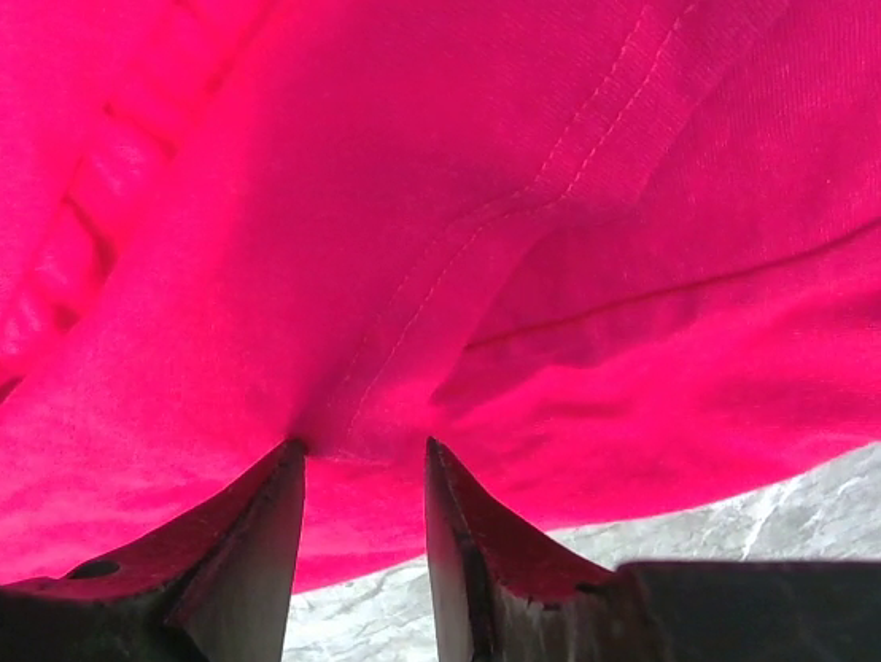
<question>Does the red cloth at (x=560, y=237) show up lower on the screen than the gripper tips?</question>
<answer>no</answer>
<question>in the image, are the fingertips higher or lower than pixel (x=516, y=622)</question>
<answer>higher</answer>
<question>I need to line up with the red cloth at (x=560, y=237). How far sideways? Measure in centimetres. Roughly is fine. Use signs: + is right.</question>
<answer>4</answer>
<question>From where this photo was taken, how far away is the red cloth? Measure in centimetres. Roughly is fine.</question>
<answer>13</answer>
